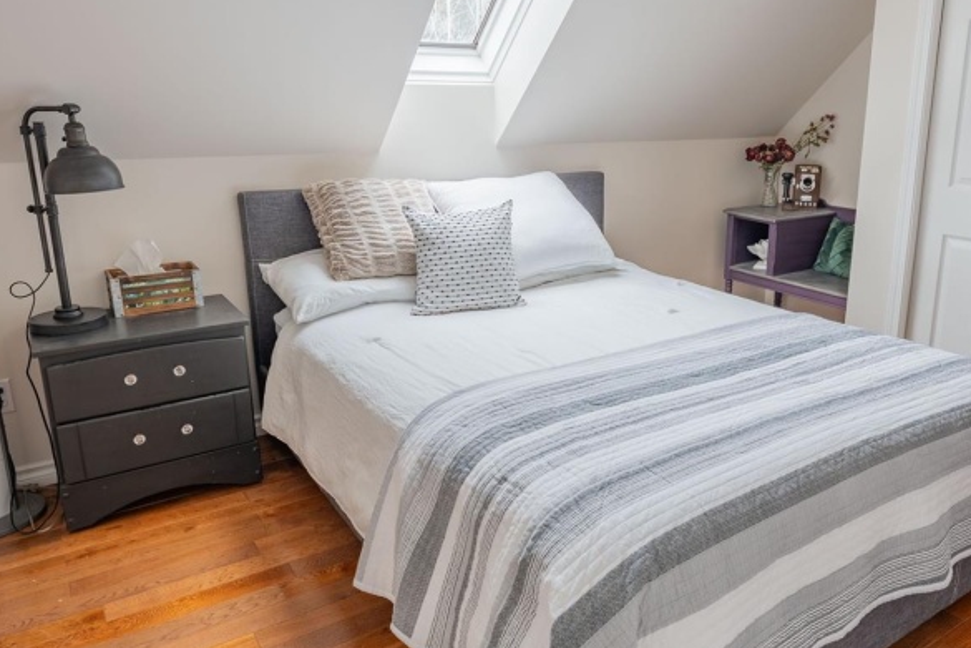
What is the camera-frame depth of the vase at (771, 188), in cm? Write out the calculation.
Opposite edges: (774, 163), (769, 207)
Real span across the view ≈ 23.2 cm
Span in pixels = √((774 - 769)² + (207 - 163)²) = 44 px
Focal length ≈ 790 px
Depth = focal length × real span / span in pixels = 790 × 23.2 / 44 = 416.5 cm
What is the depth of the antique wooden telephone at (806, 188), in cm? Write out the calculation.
Opposite edges: (809, 163), (805, 207)
Real span across the view ≈ 22.4 cm
Span in pixels = √((809 - 805)² + (207 - 163)²) = 44 px
Depth = focal length × real span / span in pixels = 790 × 22.4 / 44 = 402.2 cm
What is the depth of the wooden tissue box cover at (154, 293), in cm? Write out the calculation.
Opposite edges: (108, 294), (200, 281)
Real span across the view ≈ 30.3 cm
Span in pixels = √((200 - 108)² + (294 - 281)²) = 93 px
Depth = focal length × real span / span in pixels = 790 × 30.3 / 93 = 257.4 cm
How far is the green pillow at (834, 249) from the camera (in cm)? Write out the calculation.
Opposite edges: (846, 221), (830, 275)
Real span across the view ≈ 26.3 cm
Span in pixels = √((846 - 830)² + (275 - 221)²) = 56 px
Depth = focal length × real span / span in pixels = 790 × 26.3 / 56 = 371.0 cm
